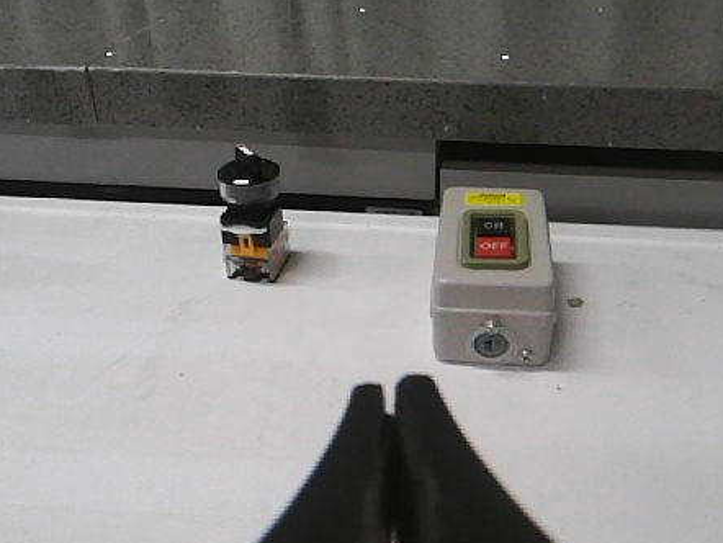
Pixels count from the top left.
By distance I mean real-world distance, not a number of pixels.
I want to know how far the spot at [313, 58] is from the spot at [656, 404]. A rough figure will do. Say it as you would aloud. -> Thirty-one centimetres.
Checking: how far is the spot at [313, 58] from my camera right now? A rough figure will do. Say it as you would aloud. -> Fifty-three centimetres.
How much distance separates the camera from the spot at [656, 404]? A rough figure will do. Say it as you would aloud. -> Thirty-seven centimetres.
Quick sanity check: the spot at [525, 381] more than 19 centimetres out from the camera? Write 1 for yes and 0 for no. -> 1
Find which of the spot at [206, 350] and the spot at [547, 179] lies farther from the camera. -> The spot at [547, 179].
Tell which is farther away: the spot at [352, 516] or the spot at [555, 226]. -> The spot at [555, 226].
